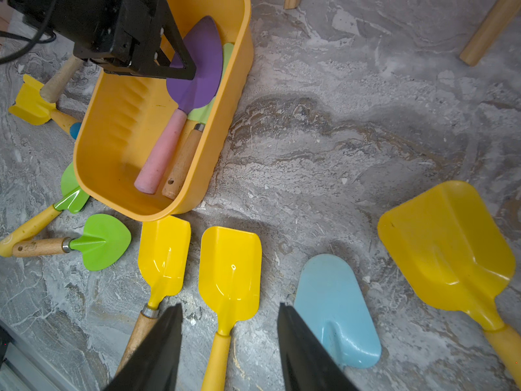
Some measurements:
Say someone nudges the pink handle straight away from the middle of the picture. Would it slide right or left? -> Left.
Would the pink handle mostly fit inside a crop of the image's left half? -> Yes.
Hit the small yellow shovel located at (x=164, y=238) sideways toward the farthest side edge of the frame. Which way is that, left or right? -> Right.
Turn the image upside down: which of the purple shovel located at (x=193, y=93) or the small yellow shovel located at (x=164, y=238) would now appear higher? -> The small yellow shovel.
